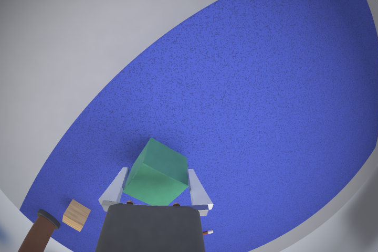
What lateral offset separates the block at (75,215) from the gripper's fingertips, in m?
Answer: 0.172 m to the left
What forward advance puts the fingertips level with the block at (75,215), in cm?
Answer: 0.9 cm
